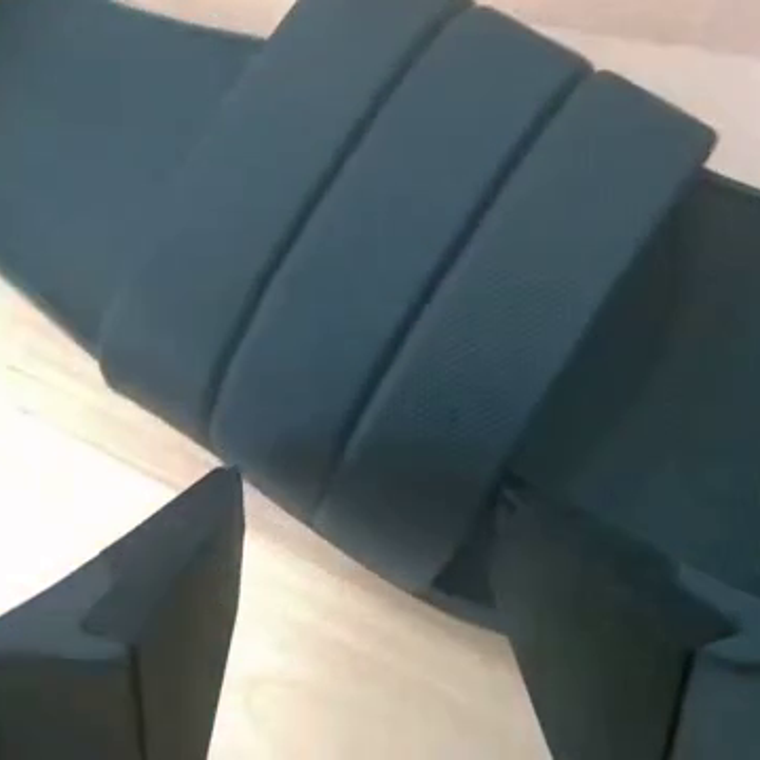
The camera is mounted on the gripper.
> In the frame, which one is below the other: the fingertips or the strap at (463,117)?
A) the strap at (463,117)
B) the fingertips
B)
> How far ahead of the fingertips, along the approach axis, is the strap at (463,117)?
18 millimeters
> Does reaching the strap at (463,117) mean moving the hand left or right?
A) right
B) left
A)
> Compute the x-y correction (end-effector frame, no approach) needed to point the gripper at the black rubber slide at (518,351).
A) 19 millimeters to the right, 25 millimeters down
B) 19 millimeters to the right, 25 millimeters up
B)
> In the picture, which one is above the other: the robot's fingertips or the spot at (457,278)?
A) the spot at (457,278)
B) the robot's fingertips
A)
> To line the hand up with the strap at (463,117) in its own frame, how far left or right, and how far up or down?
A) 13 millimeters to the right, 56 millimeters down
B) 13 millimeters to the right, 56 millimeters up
B)
